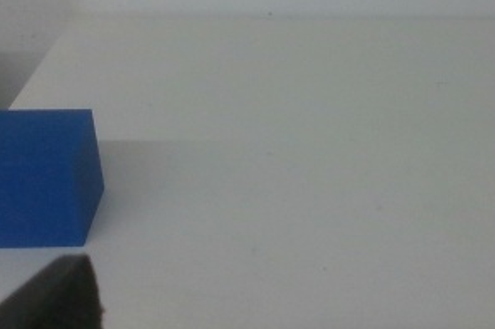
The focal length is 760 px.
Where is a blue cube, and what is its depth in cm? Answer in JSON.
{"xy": [32, 160], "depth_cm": 36.0}
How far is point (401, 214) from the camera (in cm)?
40.9
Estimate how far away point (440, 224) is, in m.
0.400
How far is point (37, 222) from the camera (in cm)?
37.8
